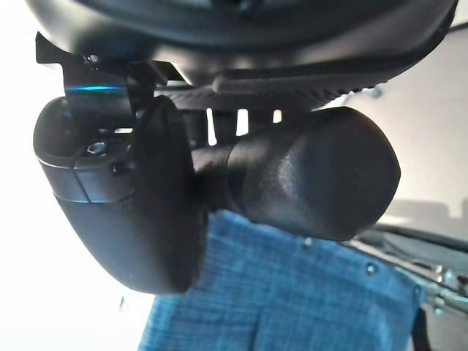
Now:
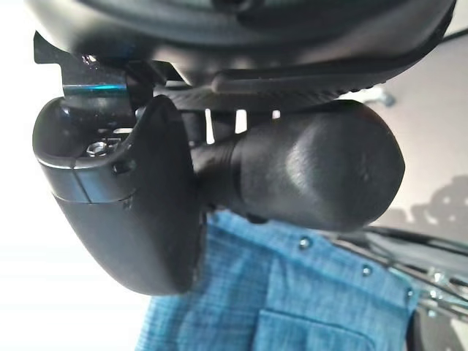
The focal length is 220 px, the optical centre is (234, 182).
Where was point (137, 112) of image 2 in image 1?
on the gripper
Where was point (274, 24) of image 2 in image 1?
on the gripper
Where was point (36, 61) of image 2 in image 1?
on the gripper
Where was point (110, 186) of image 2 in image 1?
on the gripper
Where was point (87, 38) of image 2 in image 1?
on the gripper
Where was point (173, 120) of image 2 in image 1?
on the gripper
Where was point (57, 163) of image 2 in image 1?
on the gripper
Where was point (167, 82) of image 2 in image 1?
on the gripper
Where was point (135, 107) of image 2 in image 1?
on the gripper
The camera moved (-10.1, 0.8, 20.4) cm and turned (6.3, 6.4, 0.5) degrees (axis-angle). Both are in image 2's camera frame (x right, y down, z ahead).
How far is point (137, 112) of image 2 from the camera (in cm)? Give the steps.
Same point in image 1: it moves with the camera, so can't triangulate
Depth ≈ 5.8 cm
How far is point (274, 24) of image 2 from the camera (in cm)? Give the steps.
Same point in image 1: it moves with the camera, so can't triangulate
Depth ≈ 4.4 cm
